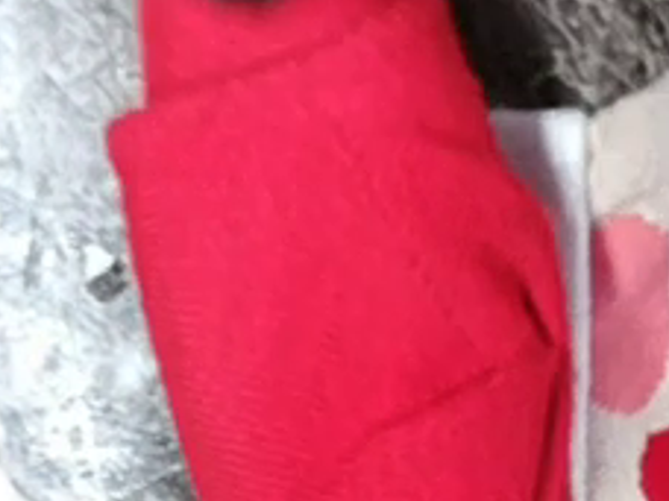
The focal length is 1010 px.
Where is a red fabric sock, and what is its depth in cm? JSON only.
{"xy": [347, 265], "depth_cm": 7.1}
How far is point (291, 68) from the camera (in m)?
0.072
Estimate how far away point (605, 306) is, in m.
0.092
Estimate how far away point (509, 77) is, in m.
0.100
